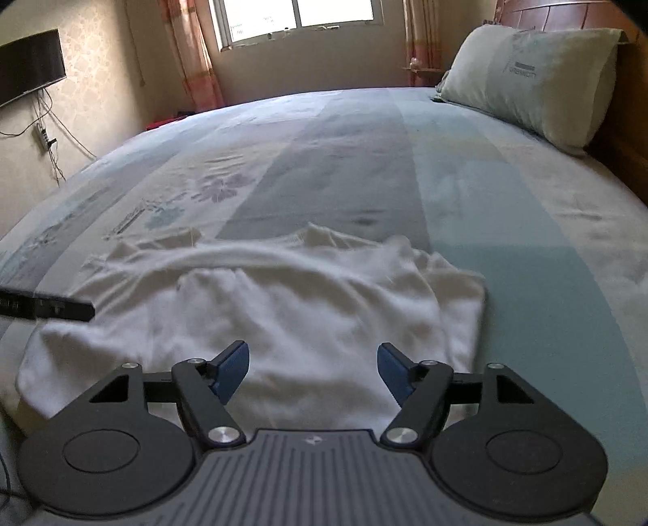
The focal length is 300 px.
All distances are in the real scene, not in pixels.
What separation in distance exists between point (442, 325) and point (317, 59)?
8.412ft

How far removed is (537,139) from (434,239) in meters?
0.532

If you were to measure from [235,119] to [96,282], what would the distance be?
88.8 cm

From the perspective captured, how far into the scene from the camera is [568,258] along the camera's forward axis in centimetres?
23.3

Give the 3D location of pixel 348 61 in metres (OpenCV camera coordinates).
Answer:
(0.277, -1.722, 1.986)

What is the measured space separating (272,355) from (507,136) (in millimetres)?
678

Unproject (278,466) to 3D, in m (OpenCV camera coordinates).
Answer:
(-0.007, 0.036, 0.048)

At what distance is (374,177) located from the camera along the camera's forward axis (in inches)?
16.36

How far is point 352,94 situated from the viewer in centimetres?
110.9

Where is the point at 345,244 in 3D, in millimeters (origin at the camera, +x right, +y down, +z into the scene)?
(30, -30, 291)

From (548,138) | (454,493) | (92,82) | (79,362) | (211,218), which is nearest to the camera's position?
(454,493)

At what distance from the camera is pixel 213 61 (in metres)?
2.124

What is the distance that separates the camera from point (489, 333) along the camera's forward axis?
19.6cm

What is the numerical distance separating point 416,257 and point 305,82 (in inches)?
97.96

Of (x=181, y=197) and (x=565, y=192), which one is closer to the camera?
(x=565, y=192)

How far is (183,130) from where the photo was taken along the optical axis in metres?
1.028

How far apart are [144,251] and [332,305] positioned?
0.866 ft

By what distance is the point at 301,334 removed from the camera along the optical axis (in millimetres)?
210

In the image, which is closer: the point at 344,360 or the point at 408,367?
the point at 408,367

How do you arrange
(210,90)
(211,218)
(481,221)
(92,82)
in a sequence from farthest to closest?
1. (210,90)
2. (92,82)
3. (211,218)
4. (481,221)

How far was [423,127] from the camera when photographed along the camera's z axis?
58.9 cm

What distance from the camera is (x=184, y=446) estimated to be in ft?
0.166
